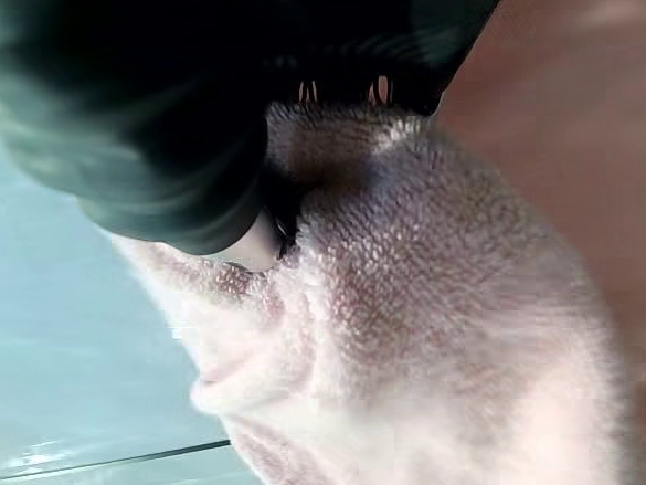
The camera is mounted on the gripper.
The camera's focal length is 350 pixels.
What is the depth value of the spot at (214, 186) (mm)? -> 63
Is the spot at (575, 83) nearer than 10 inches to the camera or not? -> yes
